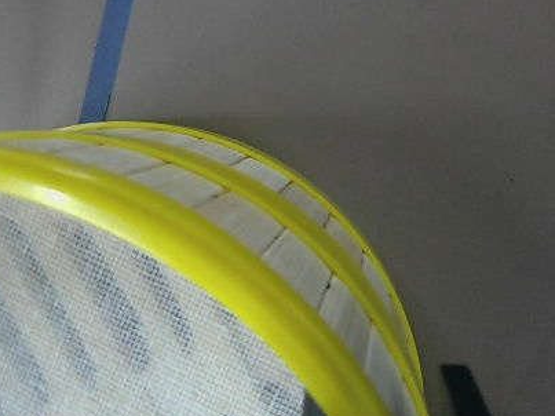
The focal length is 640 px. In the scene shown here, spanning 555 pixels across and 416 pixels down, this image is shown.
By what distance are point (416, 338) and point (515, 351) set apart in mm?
38

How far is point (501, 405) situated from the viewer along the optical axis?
0.243 metres

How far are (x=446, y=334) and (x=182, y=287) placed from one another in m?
0.104

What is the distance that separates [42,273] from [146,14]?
0.330 feet

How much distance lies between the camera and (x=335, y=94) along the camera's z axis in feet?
0.768

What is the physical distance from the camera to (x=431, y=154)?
0.232 m

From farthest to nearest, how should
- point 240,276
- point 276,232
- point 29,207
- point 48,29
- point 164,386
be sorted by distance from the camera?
point 48,29, point 164,386, point 29,207, point 276,232, point 240,276

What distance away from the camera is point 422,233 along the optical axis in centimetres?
23.7

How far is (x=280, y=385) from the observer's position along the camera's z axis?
0.666 ft

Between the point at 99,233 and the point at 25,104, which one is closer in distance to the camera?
the point at 99,233

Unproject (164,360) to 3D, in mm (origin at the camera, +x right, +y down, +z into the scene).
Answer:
(-37, 50, 219)

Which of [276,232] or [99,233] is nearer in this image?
[276,232]

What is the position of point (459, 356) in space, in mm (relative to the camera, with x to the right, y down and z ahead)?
(70, 57, 243)

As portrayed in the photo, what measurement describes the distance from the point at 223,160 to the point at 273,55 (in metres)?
0.049

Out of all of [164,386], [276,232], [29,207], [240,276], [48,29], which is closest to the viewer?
[240,276]

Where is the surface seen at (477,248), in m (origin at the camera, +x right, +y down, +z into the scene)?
(0.075, 0.015, 0.234)

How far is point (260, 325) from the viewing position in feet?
0.423

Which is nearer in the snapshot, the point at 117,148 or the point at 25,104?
the point at 117,148

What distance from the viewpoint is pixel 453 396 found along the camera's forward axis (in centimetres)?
14.1

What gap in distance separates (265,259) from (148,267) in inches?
2.85

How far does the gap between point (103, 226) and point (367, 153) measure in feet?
0.411

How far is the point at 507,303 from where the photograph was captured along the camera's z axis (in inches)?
9.29

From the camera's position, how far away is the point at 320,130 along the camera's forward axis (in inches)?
9.35
